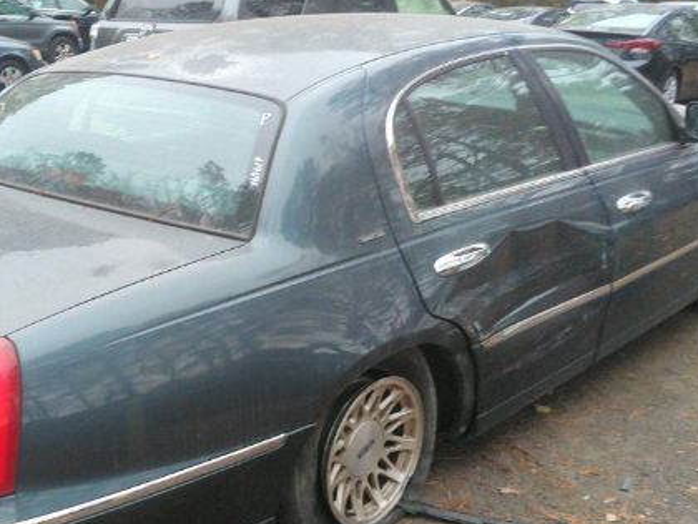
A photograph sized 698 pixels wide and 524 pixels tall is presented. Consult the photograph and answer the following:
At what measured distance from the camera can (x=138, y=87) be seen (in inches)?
138

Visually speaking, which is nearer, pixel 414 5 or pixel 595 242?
pixel 595 242

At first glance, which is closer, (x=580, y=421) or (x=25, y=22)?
(x=580, y=421)

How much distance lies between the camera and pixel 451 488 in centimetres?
373

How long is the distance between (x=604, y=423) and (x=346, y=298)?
182 cm

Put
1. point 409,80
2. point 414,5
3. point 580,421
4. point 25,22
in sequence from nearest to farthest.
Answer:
point 409,80
point 580,421
point 414,5
point 25,22

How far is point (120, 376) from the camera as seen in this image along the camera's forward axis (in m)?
2.42

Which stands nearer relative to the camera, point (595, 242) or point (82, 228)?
point (82, 228)

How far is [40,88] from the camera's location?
3.78 m

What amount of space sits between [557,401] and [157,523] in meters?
2.47

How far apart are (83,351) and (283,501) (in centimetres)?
87

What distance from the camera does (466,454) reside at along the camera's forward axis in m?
4.01

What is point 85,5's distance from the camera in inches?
989

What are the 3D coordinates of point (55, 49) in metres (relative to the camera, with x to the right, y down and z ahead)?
(-5.79, -4.20, 19.94)

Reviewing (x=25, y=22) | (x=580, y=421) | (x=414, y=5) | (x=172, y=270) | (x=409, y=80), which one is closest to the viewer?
(x=172, y=270)

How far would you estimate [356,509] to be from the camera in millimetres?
3263

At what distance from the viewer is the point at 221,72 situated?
3.45 m

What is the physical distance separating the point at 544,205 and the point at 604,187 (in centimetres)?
46

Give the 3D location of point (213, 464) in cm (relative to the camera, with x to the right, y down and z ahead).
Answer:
(-35, 53, 261)

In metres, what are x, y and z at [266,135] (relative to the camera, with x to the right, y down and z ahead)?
(-0.25, -0.38, 3.08)

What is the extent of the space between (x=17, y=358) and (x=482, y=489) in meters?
2.00

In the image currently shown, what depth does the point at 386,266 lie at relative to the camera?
10.3 ft

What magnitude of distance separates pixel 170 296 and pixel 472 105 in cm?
159
